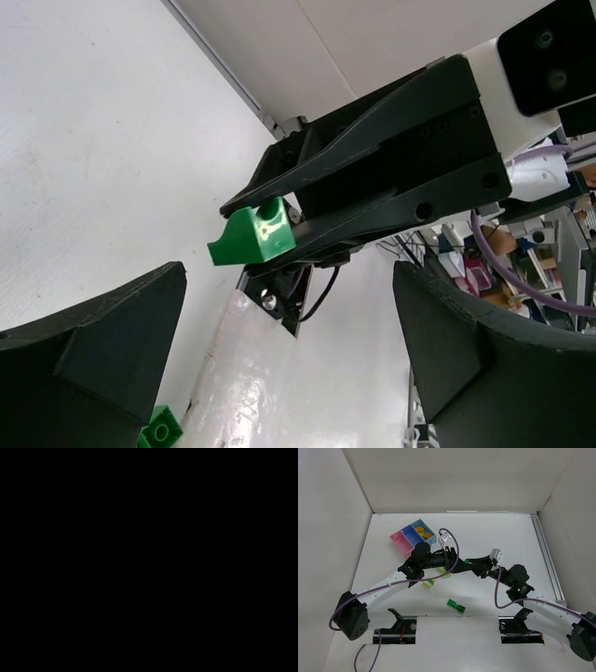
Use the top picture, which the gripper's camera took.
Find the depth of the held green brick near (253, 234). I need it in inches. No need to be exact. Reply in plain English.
Somewhere near 5 inches.
